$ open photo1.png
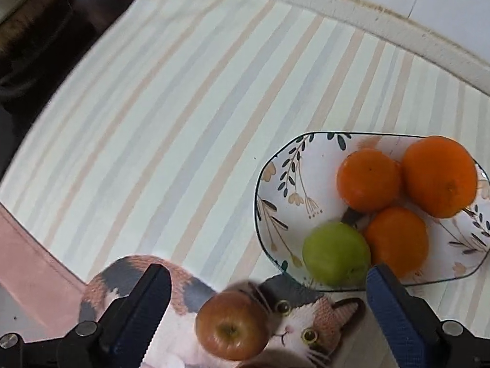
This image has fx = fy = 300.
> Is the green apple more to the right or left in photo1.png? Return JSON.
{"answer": "right"}
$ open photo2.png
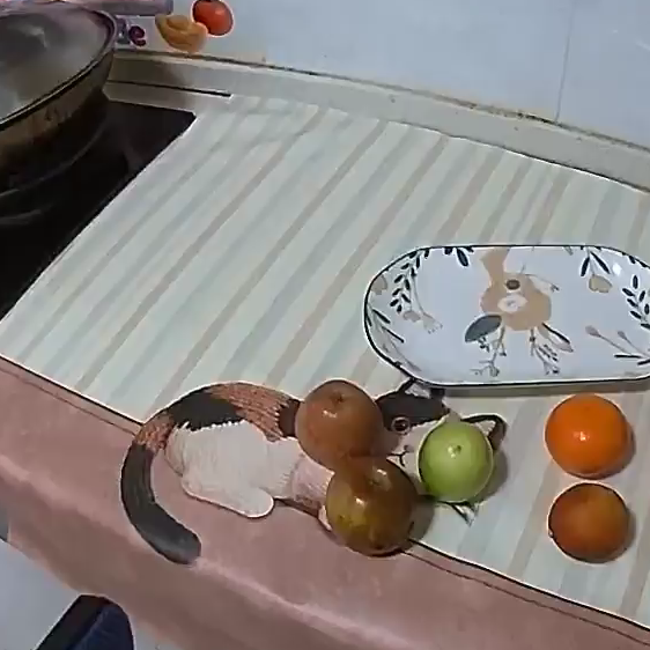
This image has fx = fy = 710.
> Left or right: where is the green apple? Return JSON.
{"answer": "right"}
